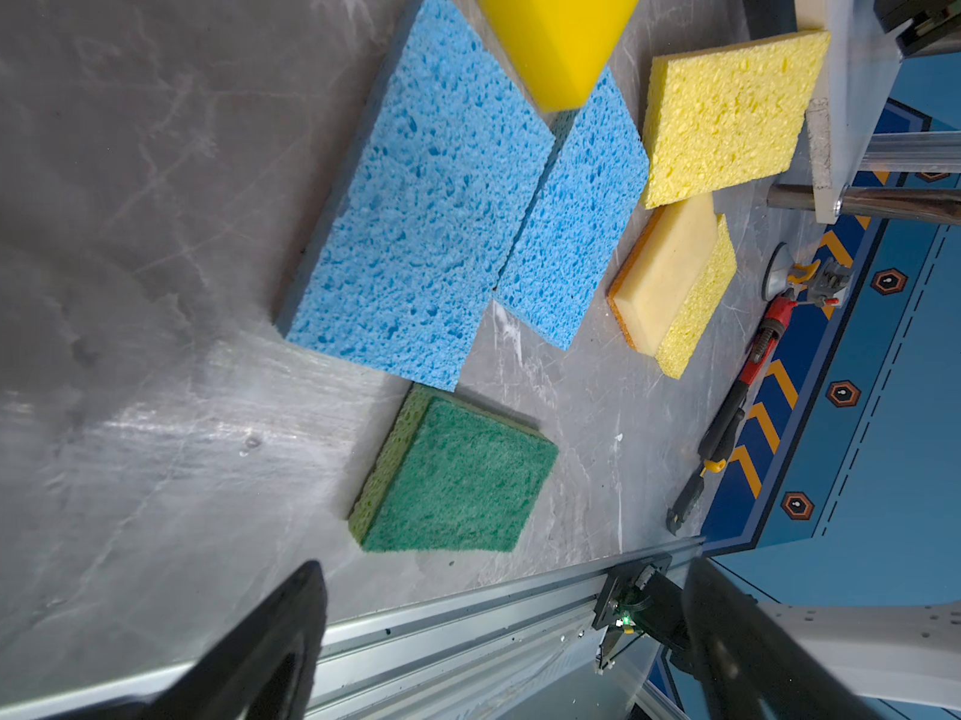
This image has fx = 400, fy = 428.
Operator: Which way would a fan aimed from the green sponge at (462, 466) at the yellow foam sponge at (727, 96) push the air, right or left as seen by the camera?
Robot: Right.
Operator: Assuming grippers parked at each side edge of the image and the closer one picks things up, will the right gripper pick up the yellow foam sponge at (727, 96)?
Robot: Yes.
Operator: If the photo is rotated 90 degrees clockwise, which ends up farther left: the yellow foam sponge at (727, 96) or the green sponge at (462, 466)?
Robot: The green sponge.
